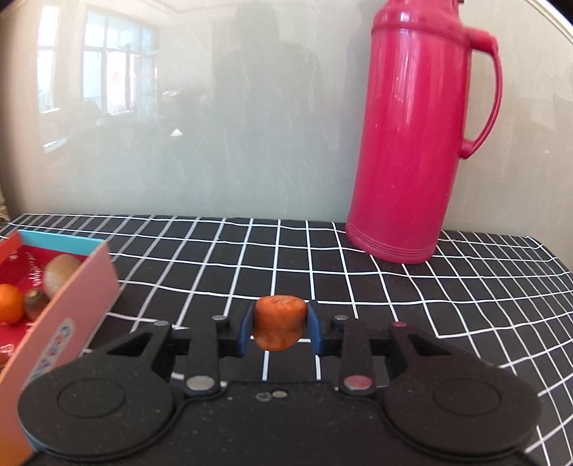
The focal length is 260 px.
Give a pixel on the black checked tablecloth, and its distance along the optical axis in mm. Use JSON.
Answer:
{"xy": [323, 272], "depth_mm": 290}

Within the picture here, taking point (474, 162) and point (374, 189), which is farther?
point (474, 162)

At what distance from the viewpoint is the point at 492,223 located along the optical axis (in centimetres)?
41.1

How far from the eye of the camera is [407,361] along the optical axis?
6.3cm

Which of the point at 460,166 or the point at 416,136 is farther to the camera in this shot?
the point at 460,166

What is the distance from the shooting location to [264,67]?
314 millimetres

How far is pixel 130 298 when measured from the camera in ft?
0.762

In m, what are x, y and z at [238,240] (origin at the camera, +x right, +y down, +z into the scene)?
(-0.053, -0.004, 0.336)

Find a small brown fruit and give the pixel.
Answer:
(34, 302)

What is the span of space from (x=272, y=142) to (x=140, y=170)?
22.5 centimetres

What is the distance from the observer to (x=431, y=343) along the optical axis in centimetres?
7.3

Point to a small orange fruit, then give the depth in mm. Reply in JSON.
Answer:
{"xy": [278, 324], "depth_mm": 117}

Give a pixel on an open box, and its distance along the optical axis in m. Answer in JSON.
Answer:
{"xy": [81, 287], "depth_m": 0.172}

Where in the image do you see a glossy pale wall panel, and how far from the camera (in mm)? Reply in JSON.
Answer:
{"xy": [214, 125], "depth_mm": 359}

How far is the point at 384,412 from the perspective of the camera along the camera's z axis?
0.046 m

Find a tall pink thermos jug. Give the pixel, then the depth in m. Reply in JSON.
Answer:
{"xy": [419, 137], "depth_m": 0.246}

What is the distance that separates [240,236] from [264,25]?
0.996 ft

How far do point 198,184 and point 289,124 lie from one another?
170 mm

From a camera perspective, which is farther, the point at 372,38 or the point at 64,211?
the point at 64,211

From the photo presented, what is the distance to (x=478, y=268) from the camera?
0.996 feet

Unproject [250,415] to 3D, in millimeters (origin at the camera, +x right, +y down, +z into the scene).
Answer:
(-6, 36, 47)

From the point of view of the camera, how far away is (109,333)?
0.191 m

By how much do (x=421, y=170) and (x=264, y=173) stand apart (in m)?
0.227
